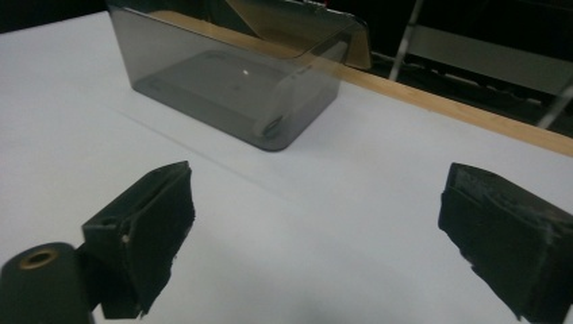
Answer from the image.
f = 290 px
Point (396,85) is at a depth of 18.6 inches.
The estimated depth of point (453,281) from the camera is 8.3 inches.
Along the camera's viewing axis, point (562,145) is 15.2 inches out.
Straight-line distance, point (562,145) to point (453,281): 12.7 inches.
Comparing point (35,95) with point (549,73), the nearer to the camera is point (35,95).
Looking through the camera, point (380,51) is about 65.1 inches away.
